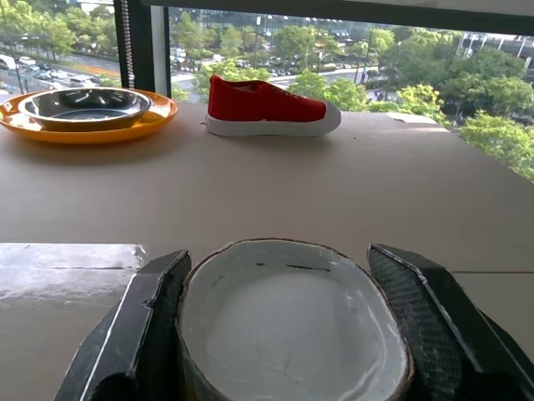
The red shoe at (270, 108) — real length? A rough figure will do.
Around 17 cm long.
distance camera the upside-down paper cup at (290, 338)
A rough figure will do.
It's about 8 cm away.
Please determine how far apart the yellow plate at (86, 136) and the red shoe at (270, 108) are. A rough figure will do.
It comes to 22 cm.
